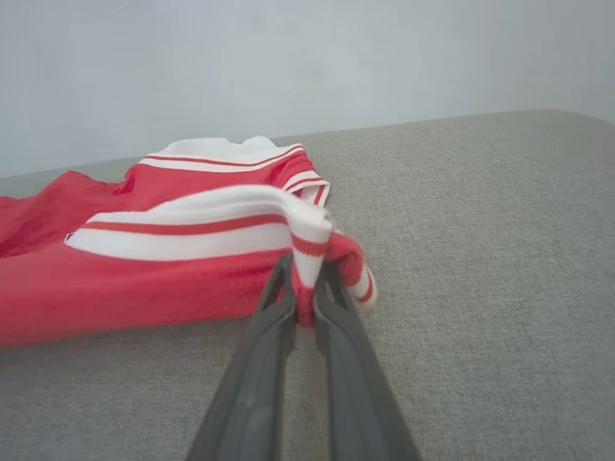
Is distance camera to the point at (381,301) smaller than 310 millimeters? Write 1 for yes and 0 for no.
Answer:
1
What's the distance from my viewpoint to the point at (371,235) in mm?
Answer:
about 200 millimeters
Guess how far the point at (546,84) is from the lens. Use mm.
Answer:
about 465 millimeters
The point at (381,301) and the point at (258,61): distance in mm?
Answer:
about 448 millimeters
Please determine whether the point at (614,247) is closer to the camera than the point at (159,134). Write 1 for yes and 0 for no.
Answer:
1
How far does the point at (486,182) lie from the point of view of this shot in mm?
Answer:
about 232 millimeters
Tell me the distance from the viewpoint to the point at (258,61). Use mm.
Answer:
about 486 millimeters
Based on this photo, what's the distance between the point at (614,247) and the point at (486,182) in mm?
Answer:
about 88 millimeters
